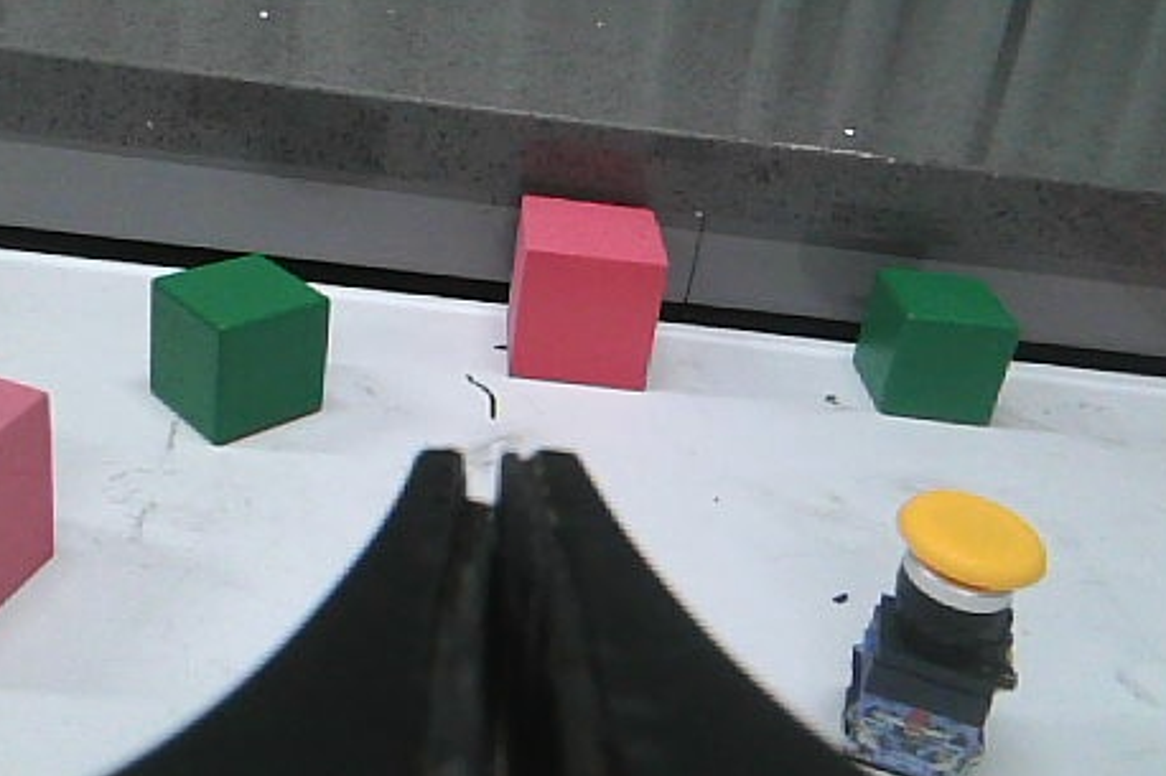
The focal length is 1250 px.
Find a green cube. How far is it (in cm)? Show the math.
Location: (240, 332)
Edges: (239, 260), (239, 436)
Span in the image = 436 - 260 = 176 px
True span: about 6.7 cm
Distance from the camera = focal length * true span / span in the image = 1250 * 6.7 / 176 = 47.6 cm
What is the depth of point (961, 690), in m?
0.330
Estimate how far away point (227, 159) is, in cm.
56.5
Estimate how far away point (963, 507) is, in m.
0.340
